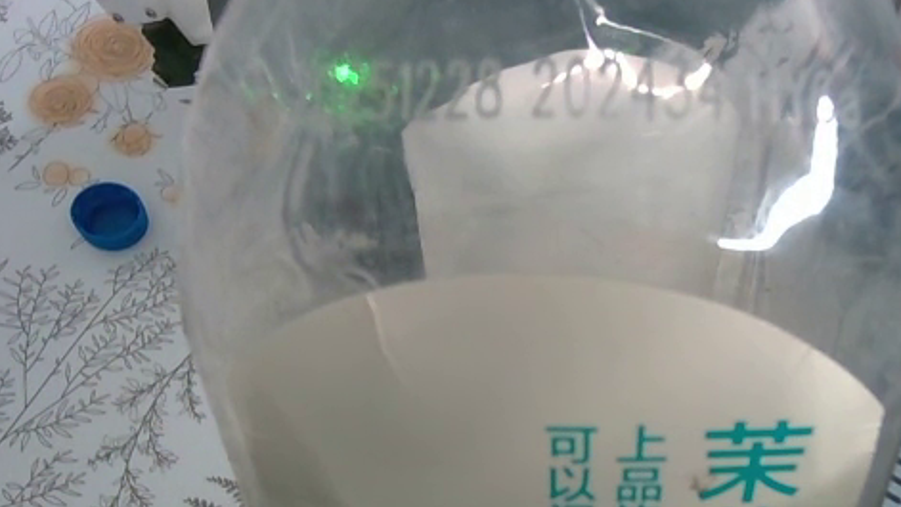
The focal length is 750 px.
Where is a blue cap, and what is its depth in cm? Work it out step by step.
Position in the image: (109, 215)
Opposite edges: (84, 190), (136, 243)
Apparent size = sqrt((136 - 84)^2 + (243 - 190)^2) = 74 px
Real size: about 3.3 cm
Depth = focal length * real size / apparent size = 750 * 3.3 / 74 = 33.4 cm
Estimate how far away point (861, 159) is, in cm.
6.1
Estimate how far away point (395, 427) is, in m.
0.056
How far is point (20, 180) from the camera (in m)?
0.355
